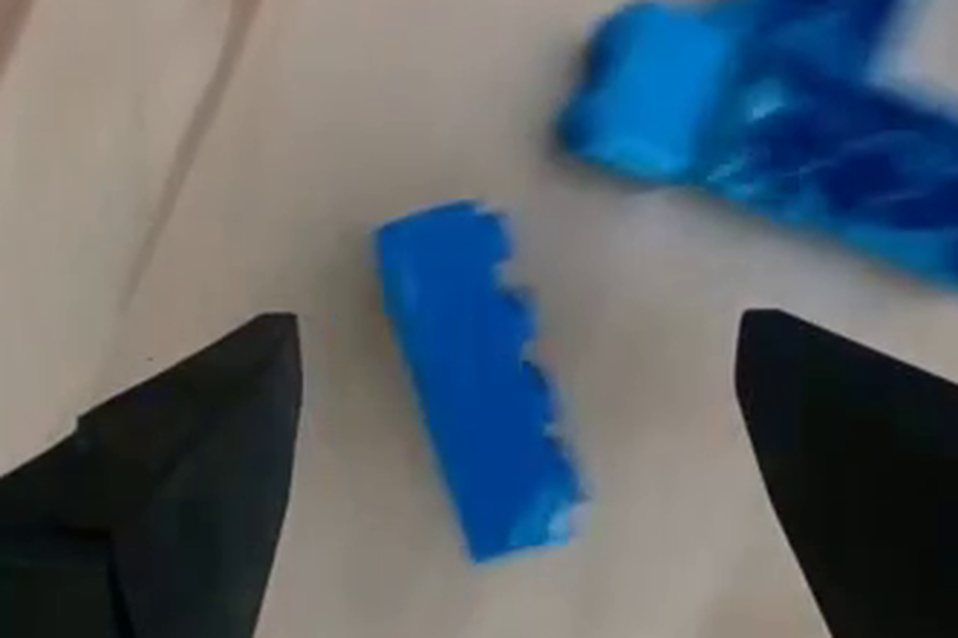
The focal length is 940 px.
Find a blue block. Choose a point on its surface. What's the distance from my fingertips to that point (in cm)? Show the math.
Where the fingertips would meet: pixel (522, 350), depth: about 10.9 cm
Blue block: pixel (460, 316), depth: about 18.0 cm
Forward = object depth - fingertip depth = 18.0 - 10.9 = 7.1 cm
Right of the fingertips: about -0.5 cm
Down from the fingertips: about 0.5 cm
Distance = sqrt(forward^2 + right^2 + down^2) = sqrt(7.1^2 + (-0.5)^2 + 0.5^2) = 7.1 cm
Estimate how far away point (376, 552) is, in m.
0.198
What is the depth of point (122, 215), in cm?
20.5
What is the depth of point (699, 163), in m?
0.180
